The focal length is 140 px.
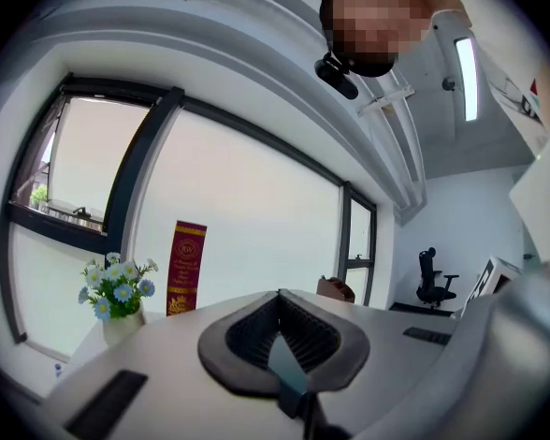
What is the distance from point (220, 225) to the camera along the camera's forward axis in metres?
0.748

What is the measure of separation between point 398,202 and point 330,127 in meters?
2.290

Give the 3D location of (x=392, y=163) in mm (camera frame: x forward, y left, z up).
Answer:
(1211, -1268, 621)

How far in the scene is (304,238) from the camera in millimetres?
1100

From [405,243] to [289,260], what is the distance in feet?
8.543

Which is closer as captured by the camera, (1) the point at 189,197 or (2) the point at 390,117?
(1) the point at 189,197

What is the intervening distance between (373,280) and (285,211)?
174.4 cm

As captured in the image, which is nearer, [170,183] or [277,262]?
[170,183]

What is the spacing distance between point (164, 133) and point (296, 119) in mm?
755

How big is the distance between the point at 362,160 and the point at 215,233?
54.66 inches

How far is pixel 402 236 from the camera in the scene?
215.6 cm

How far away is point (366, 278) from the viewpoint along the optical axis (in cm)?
169.1

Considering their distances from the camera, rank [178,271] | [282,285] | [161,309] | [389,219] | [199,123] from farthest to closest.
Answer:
[389,219]
[282,285]
[199,123]
[161,309]
[178,271]

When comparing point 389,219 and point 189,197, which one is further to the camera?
point 389,219

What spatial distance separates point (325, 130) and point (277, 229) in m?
0.742

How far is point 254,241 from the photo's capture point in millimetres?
858

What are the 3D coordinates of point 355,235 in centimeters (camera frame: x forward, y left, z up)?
(155.2, -97.1, -18.3)

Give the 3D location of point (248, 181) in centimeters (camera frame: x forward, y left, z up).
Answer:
(86.6, 16.8, 24.6)

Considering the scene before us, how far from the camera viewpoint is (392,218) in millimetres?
1651

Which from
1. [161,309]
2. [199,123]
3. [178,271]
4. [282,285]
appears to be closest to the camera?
[178,271]

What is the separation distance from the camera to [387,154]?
111.5 cm

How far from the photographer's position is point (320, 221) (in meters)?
1.231

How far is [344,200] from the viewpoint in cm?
139.8
